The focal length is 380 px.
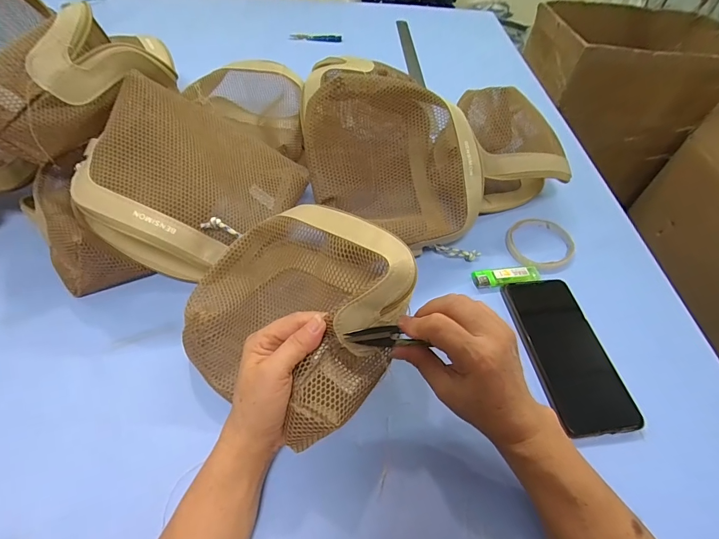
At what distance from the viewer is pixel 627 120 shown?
1.234 meters

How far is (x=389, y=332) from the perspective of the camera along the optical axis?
301 millimetres

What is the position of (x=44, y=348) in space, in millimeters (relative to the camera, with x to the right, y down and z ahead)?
(-309, 77, 368)

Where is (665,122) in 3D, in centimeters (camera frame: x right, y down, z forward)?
(98.0, -47.1, 120.1)

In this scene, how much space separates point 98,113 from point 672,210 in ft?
5.027

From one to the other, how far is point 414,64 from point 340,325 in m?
0.732

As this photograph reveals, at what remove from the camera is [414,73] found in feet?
2.643

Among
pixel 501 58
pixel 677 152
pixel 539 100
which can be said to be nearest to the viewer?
pixel 539 100

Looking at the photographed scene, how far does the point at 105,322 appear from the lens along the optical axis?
0.390m

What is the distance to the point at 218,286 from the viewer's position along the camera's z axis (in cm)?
35.2

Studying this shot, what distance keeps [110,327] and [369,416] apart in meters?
0.279

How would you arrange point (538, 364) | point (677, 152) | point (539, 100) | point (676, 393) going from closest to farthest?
1. point (538, 364)
2. point (676, 393)
3. point (539, 100)
4. point (677, 152)

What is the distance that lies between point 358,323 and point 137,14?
3.384 feet

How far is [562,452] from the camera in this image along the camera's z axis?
0.274m

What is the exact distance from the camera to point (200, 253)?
0.369 meters

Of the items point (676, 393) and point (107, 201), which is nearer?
point (107, 201)

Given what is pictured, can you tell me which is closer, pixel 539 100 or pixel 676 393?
pixel 676 393

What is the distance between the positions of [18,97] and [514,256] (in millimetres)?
545

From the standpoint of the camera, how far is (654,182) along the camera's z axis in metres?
1.367

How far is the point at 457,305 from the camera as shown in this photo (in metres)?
0.279

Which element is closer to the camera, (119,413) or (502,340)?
(502,340)

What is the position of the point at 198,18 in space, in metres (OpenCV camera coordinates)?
(-0.390, -0.607, 0.909)

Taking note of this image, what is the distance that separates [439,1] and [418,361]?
2029 mm
